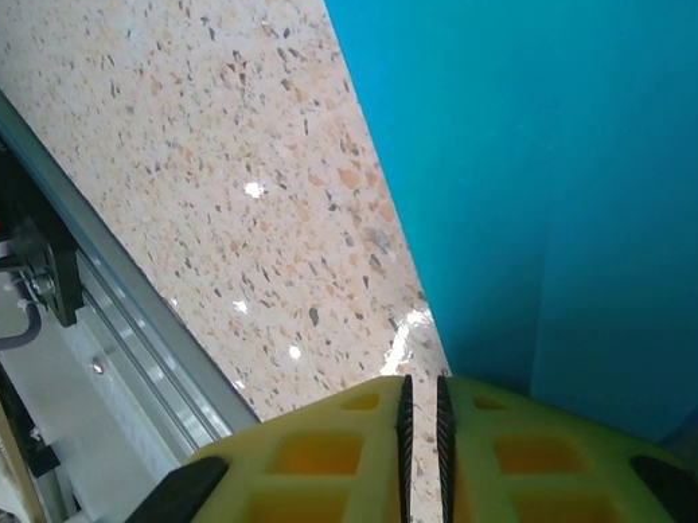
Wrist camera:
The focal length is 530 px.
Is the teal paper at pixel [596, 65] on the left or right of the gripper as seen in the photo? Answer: right
